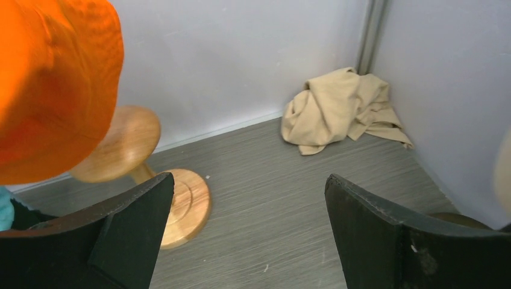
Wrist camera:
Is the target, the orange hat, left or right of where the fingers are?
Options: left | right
left
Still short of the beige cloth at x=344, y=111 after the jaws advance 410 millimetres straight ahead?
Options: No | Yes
No
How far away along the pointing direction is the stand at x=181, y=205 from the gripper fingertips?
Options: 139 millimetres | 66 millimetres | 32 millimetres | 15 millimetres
139 millimetres
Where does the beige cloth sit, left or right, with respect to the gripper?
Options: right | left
right
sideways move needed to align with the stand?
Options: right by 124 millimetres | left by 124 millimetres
left by 124 millimetres
